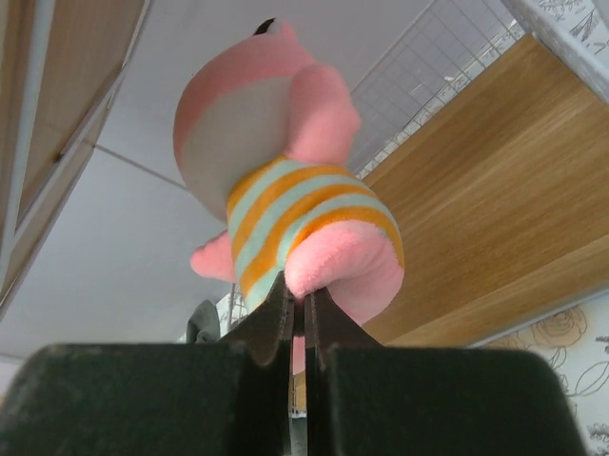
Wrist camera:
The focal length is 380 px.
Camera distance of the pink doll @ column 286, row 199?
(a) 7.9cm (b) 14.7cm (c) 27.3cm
b

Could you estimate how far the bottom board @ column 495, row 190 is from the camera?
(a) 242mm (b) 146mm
a

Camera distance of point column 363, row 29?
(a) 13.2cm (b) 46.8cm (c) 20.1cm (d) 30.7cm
d

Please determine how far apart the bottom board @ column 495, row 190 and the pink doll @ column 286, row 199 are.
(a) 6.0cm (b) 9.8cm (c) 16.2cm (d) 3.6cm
c

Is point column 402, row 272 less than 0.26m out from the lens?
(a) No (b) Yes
b

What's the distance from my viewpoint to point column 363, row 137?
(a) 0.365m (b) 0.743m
a

